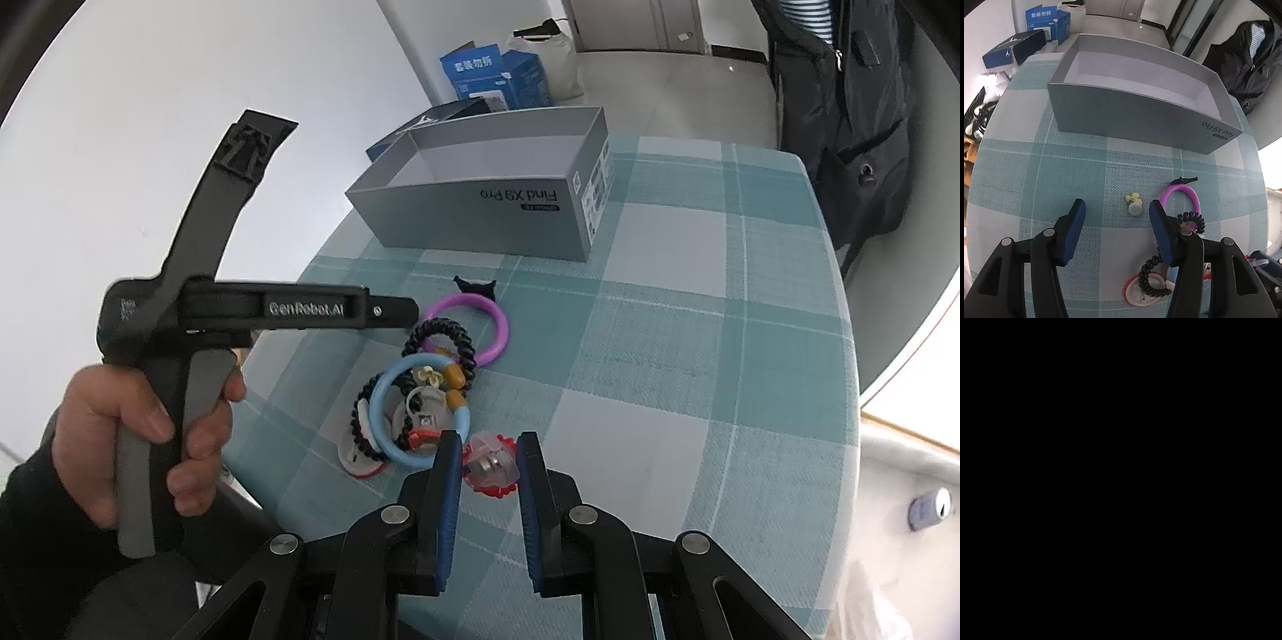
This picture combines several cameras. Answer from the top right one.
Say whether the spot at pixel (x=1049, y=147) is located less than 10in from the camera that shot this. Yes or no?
Yes.

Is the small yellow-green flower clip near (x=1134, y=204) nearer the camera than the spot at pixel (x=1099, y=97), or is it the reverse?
spot at pixel (x=1099, y=97)

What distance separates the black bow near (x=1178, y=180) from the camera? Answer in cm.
13

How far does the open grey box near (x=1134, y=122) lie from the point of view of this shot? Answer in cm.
12

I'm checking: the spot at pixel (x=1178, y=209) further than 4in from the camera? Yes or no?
Yes.

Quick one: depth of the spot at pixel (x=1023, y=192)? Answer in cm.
11

